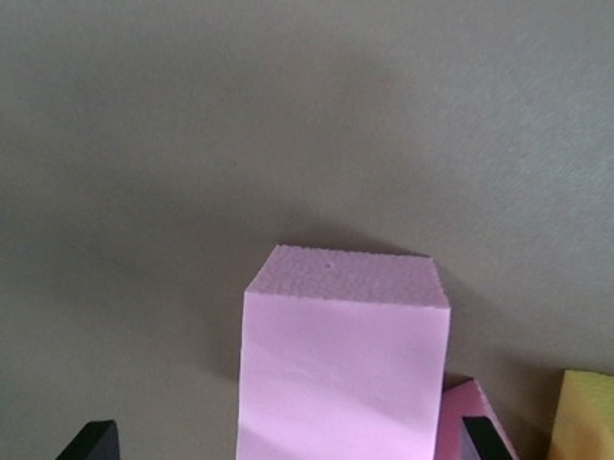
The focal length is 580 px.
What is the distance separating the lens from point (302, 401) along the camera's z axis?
0.170 metres

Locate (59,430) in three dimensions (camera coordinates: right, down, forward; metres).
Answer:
(-0.107, 0.087, 0.253)

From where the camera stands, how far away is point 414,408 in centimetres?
16.6

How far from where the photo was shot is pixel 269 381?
17.0 centimetres

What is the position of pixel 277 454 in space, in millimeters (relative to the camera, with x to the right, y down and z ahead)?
(-9, 68, 175)

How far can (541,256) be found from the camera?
8.38 inches

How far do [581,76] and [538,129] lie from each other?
23mm

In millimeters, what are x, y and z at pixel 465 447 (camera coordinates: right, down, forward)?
(40, 54, 144)

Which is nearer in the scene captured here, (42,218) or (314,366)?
(314,366)

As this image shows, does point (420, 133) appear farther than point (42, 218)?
No

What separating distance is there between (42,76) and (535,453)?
0.798ft

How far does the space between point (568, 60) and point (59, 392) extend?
0.788ft

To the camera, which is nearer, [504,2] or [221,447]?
[504,2]

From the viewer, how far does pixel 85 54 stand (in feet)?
0.710

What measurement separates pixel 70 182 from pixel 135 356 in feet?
0.245

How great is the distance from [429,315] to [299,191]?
78 millimetres

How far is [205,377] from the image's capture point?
24.0 cm

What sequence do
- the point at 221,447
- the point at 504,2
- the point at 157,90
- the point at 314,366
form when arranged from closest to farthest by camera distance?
the point at 314,366 < the point at 504,2 < the point at 157,90 < the point at 221,447

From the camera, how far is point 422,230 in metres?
0.216

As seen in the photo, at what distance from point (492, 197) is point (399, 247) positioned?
0.127 ft

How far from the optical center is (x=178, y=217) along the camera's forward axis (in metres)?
0.226

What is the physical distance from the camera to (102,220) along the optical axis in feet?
0.754

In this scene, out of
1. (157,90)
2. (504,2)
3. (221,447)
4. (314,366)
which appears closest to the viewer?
(314,366)
